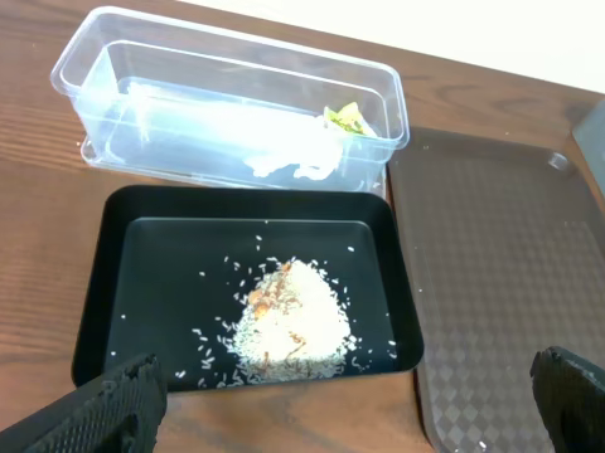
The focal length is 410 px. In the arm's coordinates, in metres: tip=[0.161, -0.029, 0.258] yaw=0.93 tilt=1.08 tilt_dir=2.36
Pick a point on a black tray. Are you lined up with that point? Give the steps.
Black tray: at (164, 278)
Going straight down, the gripper lands: below the picture
Error right in the picture ≈ -0.096 m
Error up in the picture ≈ 0.145 m
Picture right, in the arm's axes = (cos(yaw), sin(yaw)) = (cos(0.93), sin(0.93)) = (0.598, 0.802)
Picture up, in the arm's axes = (-sin(yaw), cos(yaw)) = (-0.802, 0.598)
Move = error right × picture right + error up × picture up = -0.096 × (0.598, 0.802) + 0.145 × (-0.802, 0.598) = (-0.174, 0.010) m
Goal = tip + move = (0.161, -0.029) + (-0.174, 0.010) = (-0.013, -0.019) m
Length of the move = √((-0.174)² + 0.010²) = 0.174 m
Lined up (within 0.02 m)? 0.174 ≥ 0.02, so no
